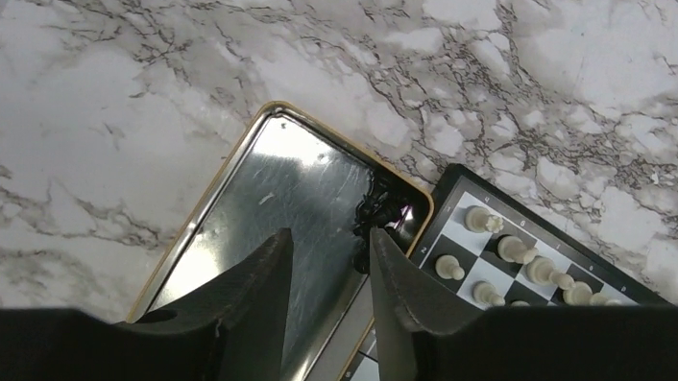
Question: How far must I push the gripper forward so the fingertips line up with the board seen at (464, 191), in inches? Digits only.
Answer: 3.7

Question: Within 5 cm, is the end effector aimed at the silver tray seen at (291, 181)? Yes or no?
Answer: no

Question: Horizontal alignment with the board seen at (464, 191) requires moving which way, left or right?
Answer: right

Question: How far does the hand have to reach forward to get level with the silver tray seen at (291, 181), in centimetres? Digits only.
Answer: 9.8

